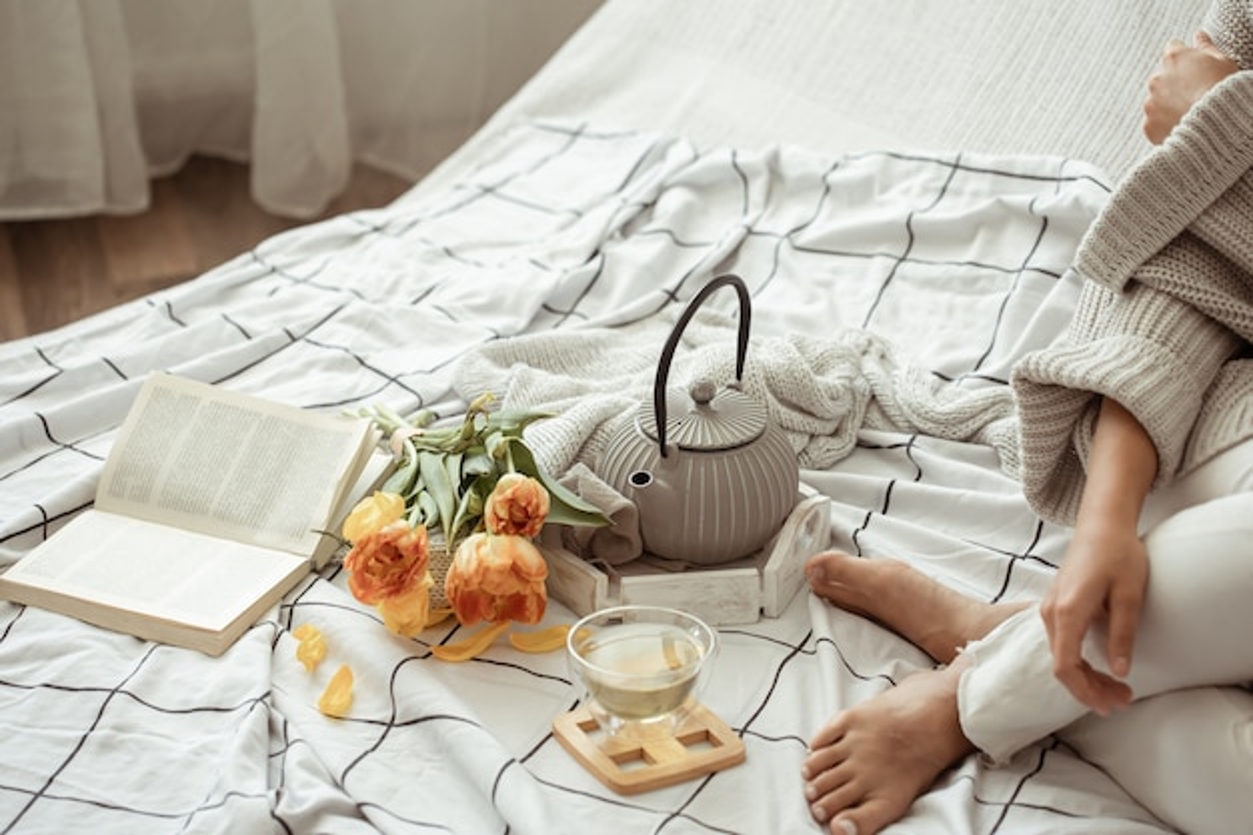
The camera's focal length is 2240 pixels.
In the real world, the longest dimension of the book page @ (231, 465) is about 0.6 ft.
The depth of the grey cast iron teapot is 5.2 ft.
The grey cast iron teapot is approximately 0.5 ft in width.
